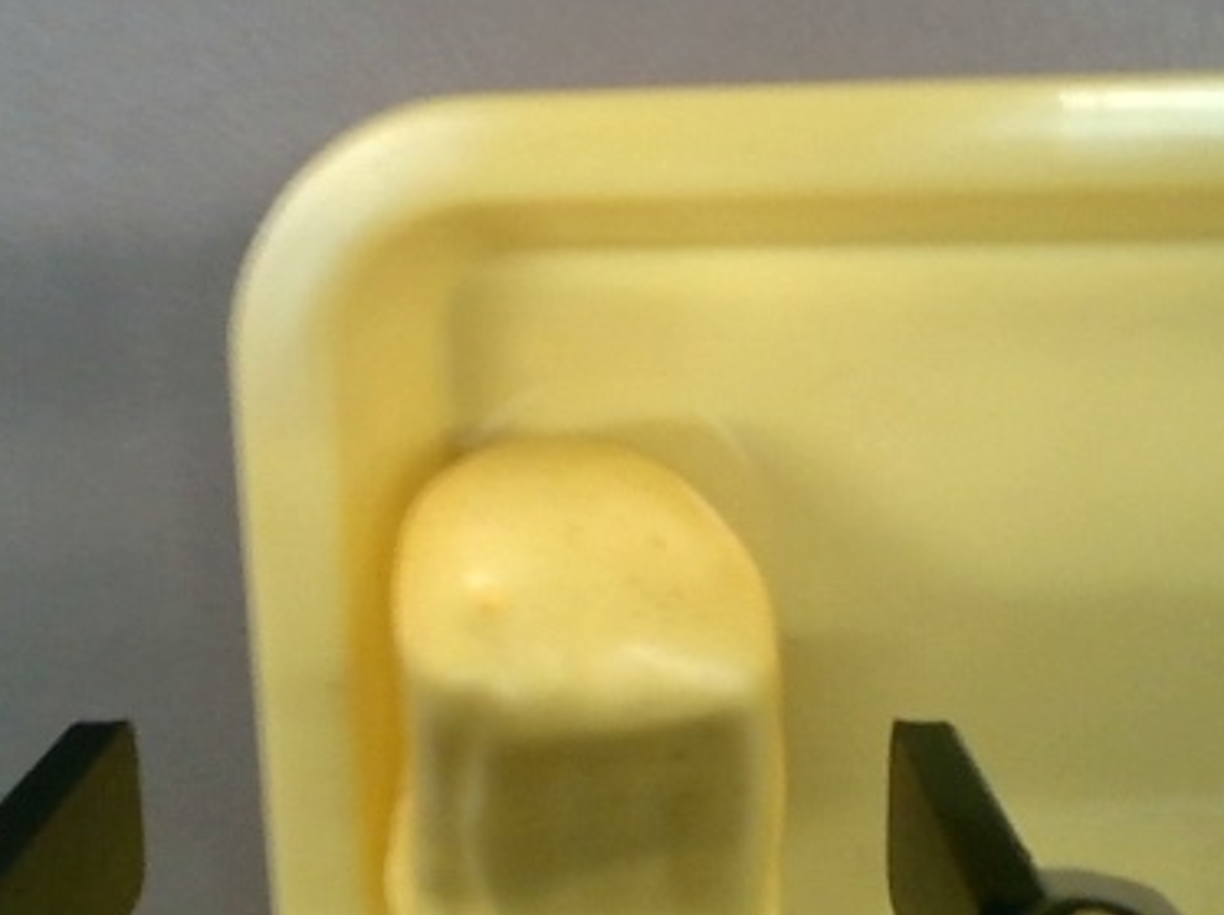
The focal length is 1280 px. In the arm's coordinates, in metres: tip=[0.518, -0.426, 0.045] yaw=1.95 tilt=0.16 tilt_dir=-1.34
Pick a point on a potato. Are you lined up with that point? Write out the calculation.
Potato: at (592, 755)
Going straight down, the gripper lands at: (538, 764)
Error right in the image: about 0.008 m
Error up in the image: about 0.001 m
Image right, in the arm's axes = (cos(yaw), sin(yaw)) = (cos(1.95), sin(1.95)) = (-0.370, 0.929)
Image up, in the arm's axes = (-sin(yaw), cos(yaw)) = (-0.929, -0.370)
Move = error right * image right + error up * image up = 0.008 * (-0.370, 0.929) + 0.001 * (-0.929, -0.370) = (-0.004, 0.007) m
New position = tip + move = (0.518, -0.426) + (-0.004, 0.007) = (0.514, -0.419) m
Length of the move = sqrt((-0.004)^2 + 0.007^2) = 0.008 m
Lined up (within 0.02 m)? 0.008 < 0.02, so yes
